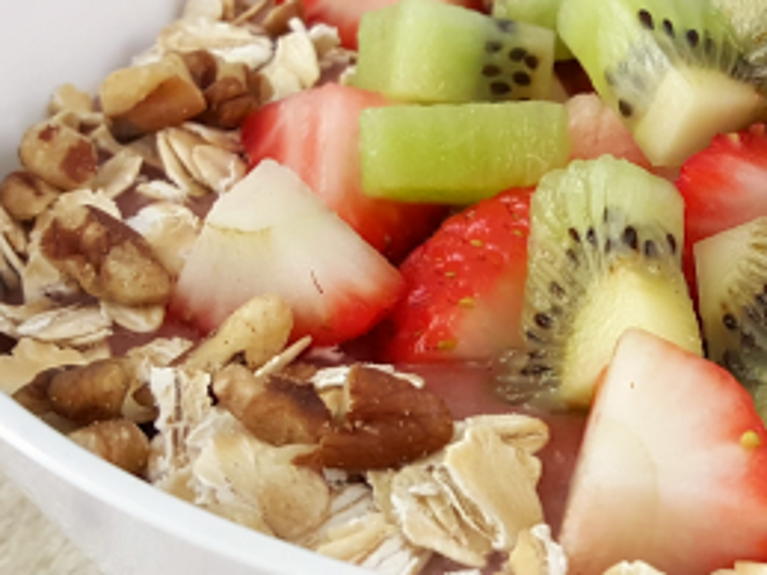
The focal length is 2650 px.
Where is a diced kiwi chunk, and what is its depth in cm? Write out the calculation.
Pixel: (596, 280)
Edges: (549, 410), (638, 167)
Apparent size = √((638 - 549)² + (410 - 167)²) = 259 px
Real size ≈ 2.9 cm
Depth = focal length · real size / apparent size = 2650 · 2.9 / 259 = 29.7 cm
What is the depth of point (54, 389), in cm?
28.9
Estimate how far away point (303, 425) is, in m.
0.279
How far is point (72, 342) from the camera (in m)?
0.300
